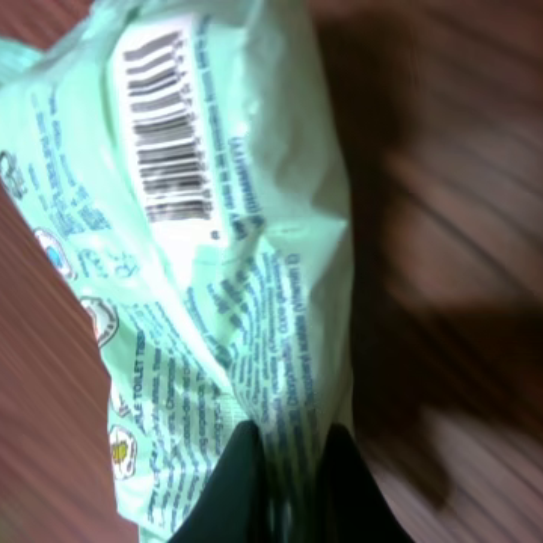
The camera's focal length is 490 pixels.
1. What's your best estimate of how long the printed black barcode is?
Around 2.8 centimetres long.
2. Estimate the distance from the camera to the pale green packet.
I'd say 7.9 centimetres.
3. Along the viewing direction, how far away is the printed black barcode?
That's 8.0 centimetres.
